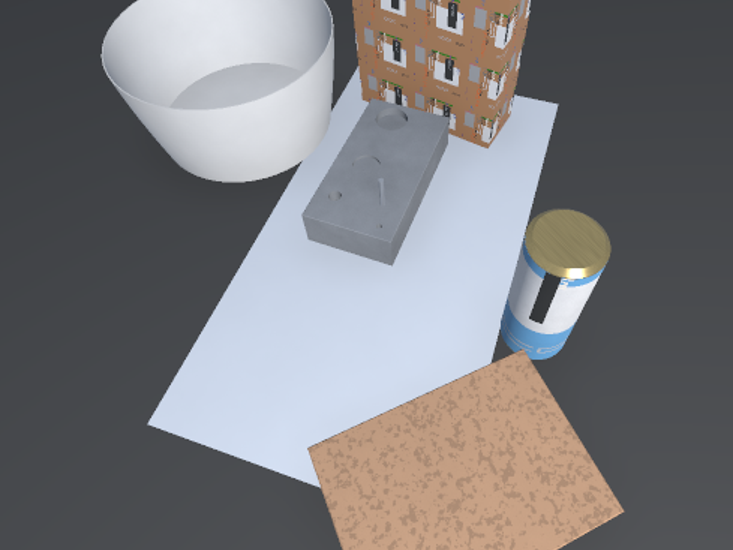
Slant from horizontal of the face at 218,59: 80°
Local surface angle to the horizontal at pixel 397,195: 0°
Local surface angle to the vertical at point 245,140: 8°
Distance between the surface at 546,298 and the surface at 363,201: 194 mm
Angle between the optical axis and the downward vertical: 31°
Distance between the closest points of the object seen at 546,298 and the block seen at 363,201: 105 mm
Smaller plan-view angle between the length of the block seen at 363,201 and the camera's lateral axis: 67°
